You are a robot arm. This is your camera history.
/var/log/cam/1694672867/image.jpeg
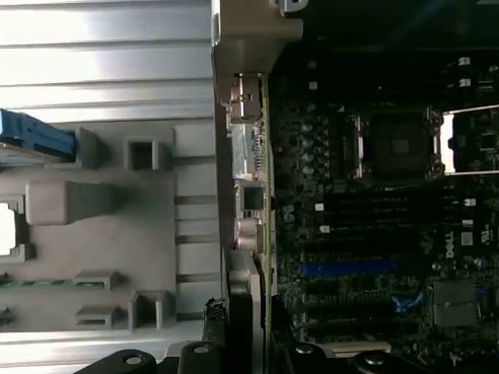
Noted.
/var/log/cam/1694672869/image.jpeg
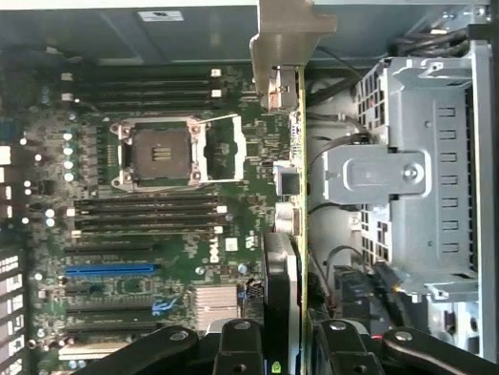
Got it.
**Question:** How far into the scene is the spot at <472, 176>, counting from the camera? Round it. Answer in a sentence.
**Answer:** It's about 30 cm away.

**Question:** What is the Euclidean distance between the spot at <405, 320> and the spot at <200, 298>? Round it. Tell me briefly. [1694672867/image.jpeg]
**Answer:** Roughly 21 cm in a straight line.

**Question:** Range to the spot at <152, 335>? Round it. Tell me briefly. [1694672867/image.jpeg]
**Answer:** Depth: 40 cm.

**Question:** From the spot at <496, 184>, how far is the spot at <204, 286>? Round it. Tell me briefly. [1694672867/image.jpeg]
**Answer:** Roughly 31 cm.

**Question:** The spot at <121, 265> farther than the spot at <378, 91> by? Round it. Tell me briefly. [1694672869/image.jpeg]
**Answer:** Just about 6 cm.

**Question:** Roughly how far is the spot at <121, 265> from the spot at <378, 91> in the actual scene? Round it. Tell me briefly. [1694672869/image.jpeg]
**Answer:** Around 30 cm.

